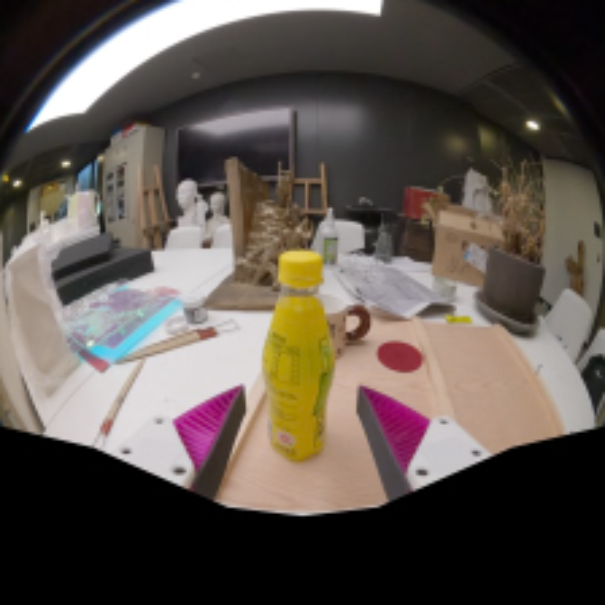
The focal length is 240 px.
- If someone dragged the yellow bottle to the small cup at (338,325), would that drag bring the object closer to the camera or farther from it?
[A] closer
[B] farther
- [B]
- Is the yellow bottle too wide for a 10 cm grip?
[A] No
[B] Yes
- [A]
